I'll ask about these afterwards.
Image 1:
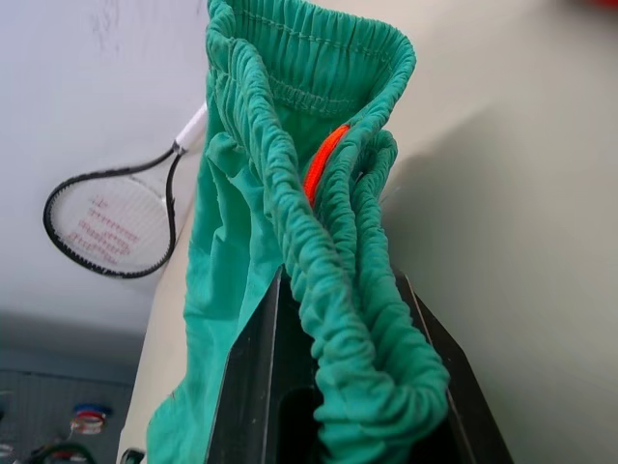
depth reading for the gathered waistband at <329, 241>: 6.1 centimetres.
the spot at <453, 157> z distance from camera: 12.7 centimetres.
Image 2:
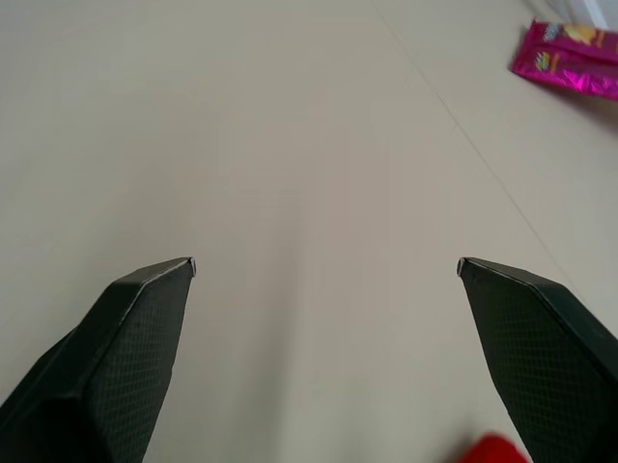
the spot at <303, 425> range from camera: 16.1 centimetres.
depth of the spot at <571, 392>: 6.0 centimetres.
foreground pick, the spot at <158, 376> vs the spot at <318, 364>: The spot at <158, 376>.
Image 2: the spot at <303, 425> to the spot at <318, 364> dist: 2.9 centimetres.
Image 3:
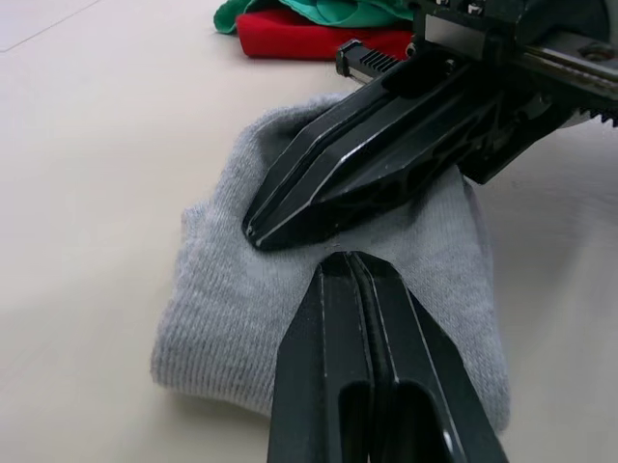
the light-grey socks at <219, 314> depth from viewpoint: 7.8 centimetres.
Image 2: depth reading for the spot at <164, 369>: 8.0 centimetres.
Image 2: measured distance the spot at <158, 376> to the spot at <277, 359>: 10.4 centimetres.
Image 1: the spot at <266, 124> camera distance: 7.3 centimetres.
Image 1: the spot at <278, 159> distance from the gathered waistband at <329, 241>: 1.8 centimetres.
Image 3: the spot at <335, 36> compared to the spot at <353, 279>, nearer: The spot at <353, 279>.
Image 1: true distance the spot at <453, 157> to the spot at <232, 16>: 8.2 centimetres.
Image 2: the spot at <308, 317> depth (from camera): 19.4 centimetres.
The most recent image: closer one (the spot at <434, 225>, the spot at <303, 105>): The spot at <434, 225>.
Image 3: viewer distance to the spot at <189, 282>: 8.1 centimetres.
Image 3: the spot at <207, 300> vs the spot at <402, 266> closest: The spot at <207, 300>.
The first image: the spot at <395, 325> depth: 6.1 centimetres.
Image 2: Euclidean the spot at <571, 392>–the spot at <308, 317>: 14.2 centimetres.
